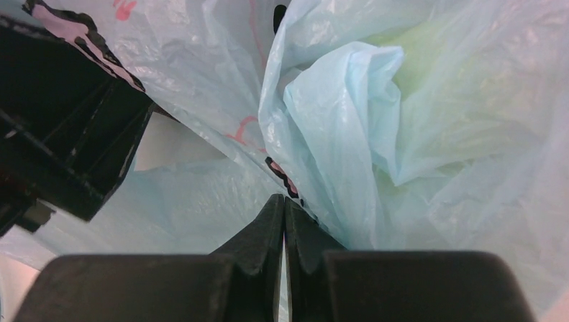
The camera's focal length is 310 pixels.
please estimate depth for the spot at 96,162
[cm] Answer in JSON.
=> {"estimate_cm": 12.4}
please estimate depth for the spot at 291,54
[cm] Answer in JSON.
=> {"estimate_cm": 9.4}
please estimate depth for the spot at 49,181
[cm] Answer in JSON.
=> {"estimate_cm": 10.4}
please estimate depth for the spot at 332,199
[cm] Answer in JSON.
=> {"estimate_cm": 9.5}
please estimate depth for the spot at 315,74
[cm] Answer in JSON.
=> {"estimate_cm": 8.7}
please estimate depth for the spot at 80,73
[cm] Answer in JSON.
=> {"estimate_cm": 11.7}
